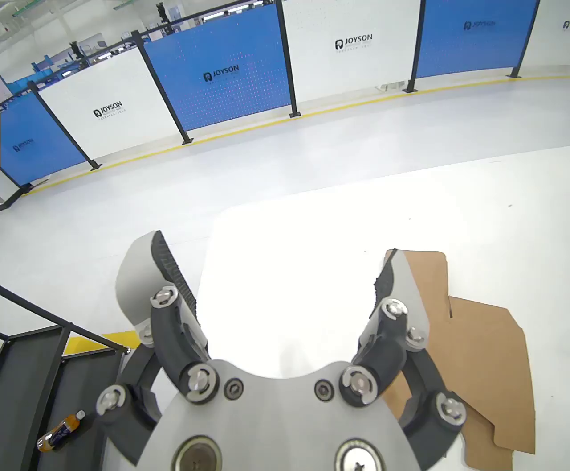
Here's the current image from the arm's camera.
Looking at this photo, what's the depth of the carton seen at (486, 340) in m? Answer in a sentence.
The carton seen at (486, 340) appears at a camera distance of 0.222 m.
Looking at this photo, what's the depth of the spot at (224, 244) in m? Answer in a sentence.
The spot at (224, 244) appears at a camera distance of 0.423 m.
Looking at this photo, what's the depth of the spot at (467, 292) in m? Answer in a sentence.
The spot at (467, 292) appears at a camera distance of 0.274 m.
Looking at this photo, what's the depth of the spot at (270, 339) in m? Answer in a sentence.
The spot at (270, 339) appears at a camera distance of 0.285 m.
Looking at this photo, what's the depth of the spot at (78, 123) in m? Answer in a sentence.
The spot at (78, 123) appears at a camera distance of 2.348 m.
